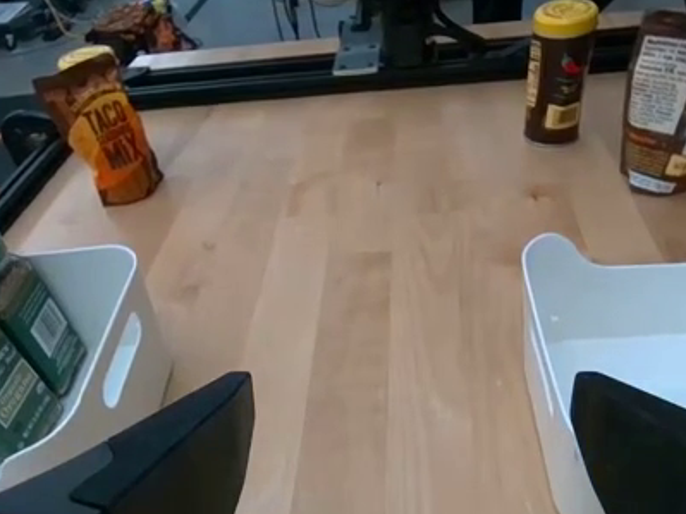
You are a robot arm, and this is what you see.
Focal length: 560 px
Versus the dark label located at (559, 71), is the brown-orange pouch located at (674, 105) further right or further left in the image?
right
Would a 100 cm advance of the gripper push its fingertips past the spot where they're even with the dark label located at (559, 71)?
yes
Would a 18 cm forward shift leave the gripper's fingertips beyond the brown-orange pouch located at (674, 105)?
no
